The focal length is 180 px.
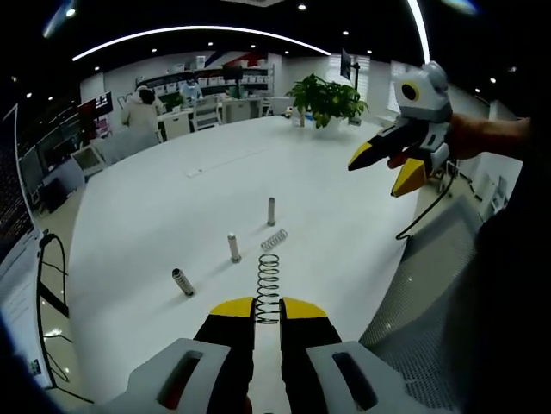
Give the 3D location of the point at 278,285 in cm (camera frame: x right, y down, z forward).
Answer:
(1.1, 10.3, 25.4)

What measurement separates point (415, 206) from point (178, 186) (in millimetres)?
695

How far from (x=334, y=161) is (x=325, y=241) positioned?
398 millimetres

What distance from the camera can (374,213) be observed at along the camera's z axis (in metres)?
0.39

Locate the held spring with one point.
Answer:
(268, 283)

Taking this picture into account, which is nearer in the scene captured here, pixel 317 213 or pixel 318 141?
pixel 317 213

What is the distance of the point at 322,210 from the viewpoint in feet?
1.29

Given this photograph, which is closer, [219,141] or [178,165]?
[178,165]

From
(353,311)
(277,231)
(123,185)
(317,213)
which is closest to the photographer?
(353,311)

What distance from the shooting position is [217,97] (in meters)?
2.53

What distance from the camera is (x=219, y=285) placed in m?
0.25

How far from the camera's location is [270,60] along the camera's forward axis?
4.97 meters

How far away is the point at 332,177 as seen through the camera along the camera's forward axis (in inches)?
20.24

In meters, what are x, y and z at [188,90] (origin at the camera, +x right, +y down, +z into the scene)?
(-1.923, -2.867, 3.176)

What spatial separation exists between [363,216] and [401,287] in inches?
7.25

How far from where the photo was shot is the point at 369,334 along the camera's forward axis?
0.620ft

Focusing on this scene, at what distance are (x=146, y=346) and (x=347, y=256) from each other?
35.2 cm

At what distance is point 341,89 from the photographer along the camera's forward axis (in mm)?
642
